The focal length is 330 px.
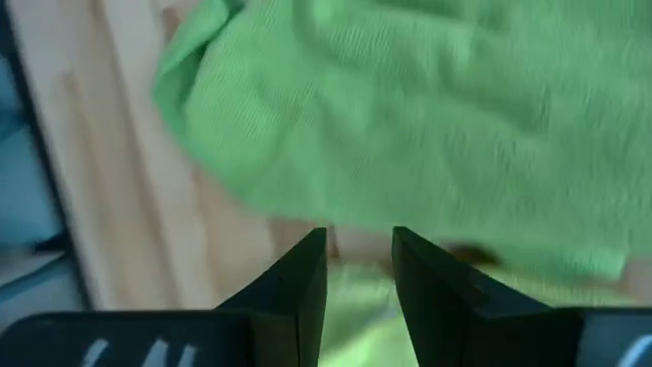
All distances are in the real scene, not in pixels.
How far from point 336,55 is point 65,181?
0.802 feet

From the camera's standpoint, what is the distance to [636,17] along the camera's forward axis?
134 millimetres

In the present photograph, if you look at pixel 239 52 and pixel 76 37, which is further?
pixel 76 37

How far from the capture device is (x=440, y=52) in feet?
0.510

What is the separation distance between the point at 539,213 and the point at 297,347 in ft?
0.455

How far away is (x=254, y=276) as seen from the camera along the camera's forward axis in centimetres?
21.7

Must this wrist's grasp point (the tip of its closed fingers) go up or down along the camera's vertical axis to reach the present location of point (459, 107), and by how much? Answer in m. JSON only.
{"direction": "up", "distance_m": 0.056}

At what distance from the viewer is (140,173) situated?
236 millimetres

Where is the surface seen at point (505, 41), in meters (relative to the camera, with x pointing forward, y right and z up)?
(0.149, 0.080, 0.065)

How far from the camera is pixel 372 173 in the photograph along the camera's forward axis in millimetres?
179

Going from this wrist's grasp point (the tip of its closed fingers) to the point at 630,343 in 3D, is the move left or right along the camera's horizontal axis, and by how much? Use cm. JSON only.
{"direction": "right", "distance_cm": 2.2}

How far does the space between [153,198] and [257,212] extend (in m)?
0.085

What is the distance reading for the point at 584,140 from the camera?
0.474 ft

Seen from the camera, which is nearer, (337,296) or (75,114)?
(337,296)

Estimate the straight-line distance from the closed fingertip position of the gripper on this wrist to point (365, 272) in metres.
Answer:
0.085

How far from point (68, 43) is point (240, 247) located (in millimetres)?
198

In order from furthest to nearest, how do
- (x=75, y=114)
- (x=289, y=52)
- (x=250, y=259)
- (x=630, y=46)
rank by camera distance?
(x=75, y=114)
(x=250, y=259)
(x=289, y=52)
(x=630, y=46)

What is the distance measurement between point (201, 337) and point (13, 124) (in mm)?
354

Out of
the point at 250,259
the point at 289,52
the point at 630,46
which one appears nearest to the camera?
the point at 630,46

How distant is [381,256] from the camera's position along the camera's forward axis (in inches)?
7.28

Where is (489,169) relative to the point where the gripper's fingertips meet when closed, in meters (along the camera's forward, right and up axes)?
(0.047, 0.065, 0.026)

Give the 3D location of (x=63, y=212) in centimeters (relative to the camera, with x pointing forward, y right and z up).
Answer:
(27.0, -22.0, -2.3)

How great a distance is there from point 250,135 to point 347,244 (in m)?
0.086

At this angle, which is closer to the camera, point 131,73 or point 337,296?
point 337,296

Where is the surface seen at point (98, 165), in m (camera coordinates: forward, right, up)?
(0.249, -0.176, 0.015)

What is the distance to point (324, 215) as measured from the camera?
192mm

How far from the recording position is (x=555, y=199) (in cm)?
14.9
